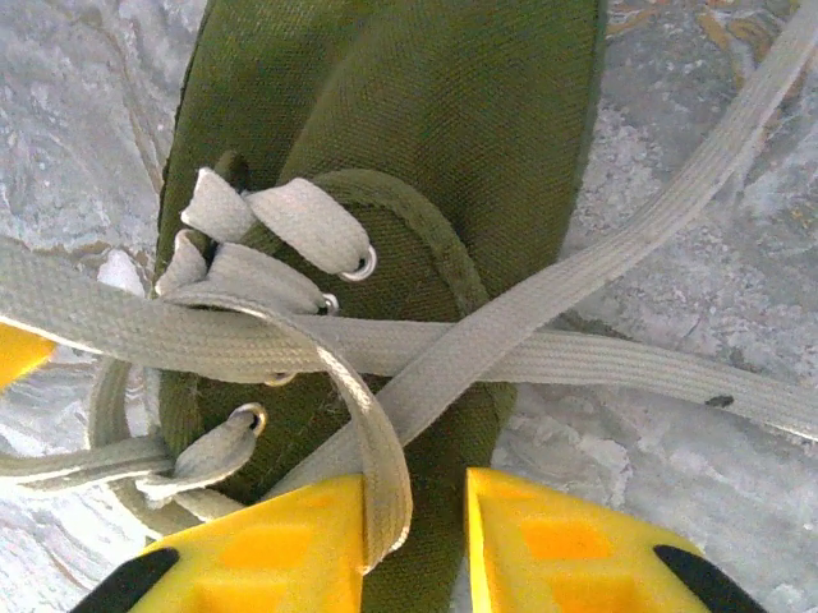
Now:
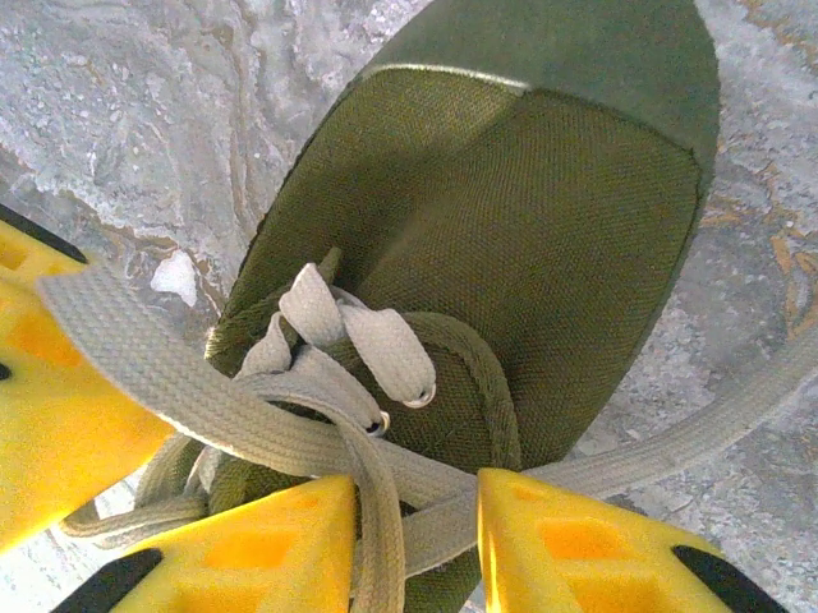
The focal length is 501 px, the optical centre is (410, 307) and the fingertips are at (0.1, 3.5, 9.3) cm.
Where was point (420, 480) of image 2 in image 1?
[384, 346]
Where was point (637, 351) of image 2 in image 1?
[584, 159]
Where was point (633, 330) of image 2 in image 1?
[572, 131]
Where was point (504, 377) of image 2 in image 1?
[445, 220]
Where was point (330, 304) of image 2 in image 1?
[233, 197]
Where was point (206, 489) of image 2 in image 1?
[156, 422]
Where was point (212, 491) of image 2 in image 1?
[163, 421]
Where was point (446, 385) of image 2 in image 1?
[385, 245]
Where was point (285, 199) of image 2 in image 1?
[182, 135]
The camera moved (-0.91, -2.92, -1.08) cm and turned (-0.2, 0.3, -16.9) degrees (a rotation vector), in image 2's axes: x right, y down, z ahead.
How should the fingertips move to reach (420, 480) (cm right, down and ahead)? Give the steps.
Same point in image 1: (384, 346)
Lens distortion: small
Without the rotation = (384, 346) rotated by (0.2, -0.3, 16.9) degrees = (371, 335)
Shift in y = 335 - 480 = -145 px
Pixels from centre = 335 - 307 = 28 px
Depth = (focal length * move down - pixels from centre * move ahead) / shift = (501 * (-2.92) - 28 * (-1.08)) / (-145) = (-1462.92 - (-30.24)) / (-145) = -1432.68 / (-145) = 9.9 cm
Right of the camera = (x - centre x) * depth / focal length = (420 - 410) * 9.9 / 501 = 0.2 cm
Down from the camera = (y - centre y) * depth / focal length = (480 - 307) * 9.9 / 501 = 3.4 cm
From the fingertips = (right, down, depth) - fingertips = (0.2, 3.4, 9.9) - (0.1, 3.5, 9.3) = (0.1, -0.1, 0.6) cm
Between the fingers? maybe
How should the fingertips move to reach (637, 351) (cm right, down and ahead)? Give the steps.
Same point in image 1: (584, 159)
Lens distortion: small
Without the rotation = (584, 159) rotated by (0.2, -0.3, 16.9) degrees = (617, 214)
Shift in y = 214 - 351 = -137 px
Pixels from centre = 214 - 307 = -93 px
Depth = (focal length * move down - pixels from centre * move ahead) / shift = (501 * (-2.92) - (-93) * (-1.08)) / (-137) = (-1462.92 - 100.44) / (-137) = -1563.36 / (-137) = 11.4 cm
Right of the camera = (x - centre x) * depth / focal length = (637 - 410) * 11.4 / 501 = 5.2 cm
Down from the camera = (y - centre y) * depth / focal length = (351 - 307) * 11.4 / 501 = 1.0 cm
From the fingertips = (right, down, depth) - fingertips = (5.2, 1.0, 11.4) - (0.1, 3.5, 9.3) = (5.1, -2.5, 2.1) cm
Between the fingers? no
